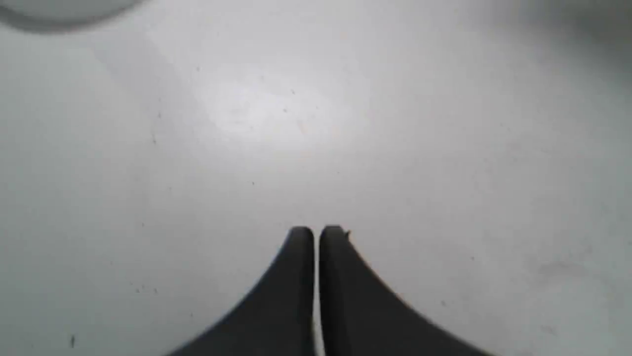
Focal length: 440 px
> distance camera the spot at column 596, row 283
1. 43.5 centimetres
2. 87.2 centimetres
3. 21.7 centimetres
3. 21.7 centimetres
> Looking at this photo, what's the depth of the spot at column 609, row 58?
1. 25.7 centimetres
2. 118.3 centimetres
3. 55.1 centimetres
1. 25.7 centimetres
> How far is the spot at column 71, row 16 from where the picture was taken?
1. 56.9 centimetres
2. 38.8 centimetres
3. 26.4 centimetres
3. 26.4 centimetres
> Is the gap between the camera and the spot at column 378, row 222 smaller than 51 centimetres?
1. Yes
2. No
1. Yes
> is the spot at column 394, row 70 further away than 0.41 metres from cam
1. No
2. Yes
1. No
